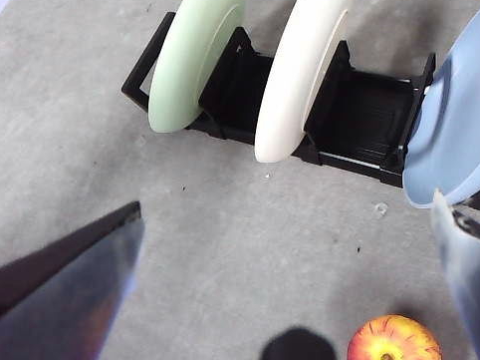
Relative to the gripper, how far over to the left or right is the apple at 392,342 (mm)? 73 millimeters right
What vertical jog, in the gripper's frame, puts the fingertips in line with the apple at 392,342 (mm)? 191 millimeters down
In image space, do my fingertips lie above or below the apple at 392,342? above
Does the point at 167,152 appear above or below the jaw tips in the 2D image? above
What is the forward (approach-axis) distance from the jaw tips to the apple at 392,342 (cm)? about 13.2 centimeters
